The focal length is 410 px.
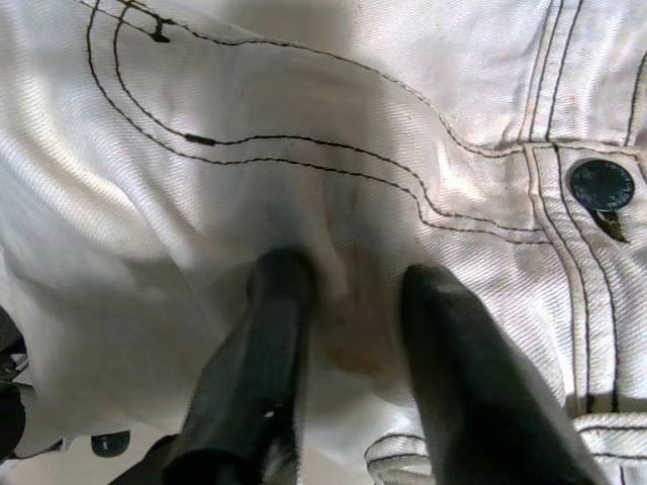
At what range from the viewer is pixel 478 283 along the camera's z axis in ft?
0.304

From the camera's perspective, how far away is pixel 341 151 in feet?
0.290

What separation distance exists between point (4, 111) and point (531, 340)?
137 mm

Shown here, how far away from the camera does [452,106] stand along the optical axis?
0.112 metres

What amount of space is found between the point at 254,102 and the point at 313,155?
1.9 cm

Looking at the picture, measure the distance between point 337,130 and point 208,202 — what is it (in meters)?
0.035

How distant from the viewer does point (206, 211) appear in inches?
3.84

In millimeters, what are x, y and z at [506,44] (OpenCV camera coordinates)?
(48, -50, 107)

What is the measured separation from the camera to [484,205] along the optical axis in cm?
10.4

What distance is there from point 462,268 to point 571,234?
0.098ft

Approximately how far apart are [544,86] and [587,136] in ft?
0.058

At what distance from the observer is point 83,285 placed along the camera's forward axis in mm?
126

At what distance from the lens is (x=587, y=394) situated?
8.9 cm

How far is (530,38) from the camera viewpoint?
0.347 feet

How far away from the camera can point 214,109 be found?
0.095 m

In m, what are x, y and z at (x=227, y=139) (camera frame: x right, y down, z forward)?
(-0.022, -0.022, 0.093)

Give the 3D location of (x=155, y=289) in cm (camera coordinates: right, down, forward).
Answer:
(-4.9, 1.6, 11.7)

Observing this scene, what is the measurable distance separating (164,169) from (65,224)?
0.039m
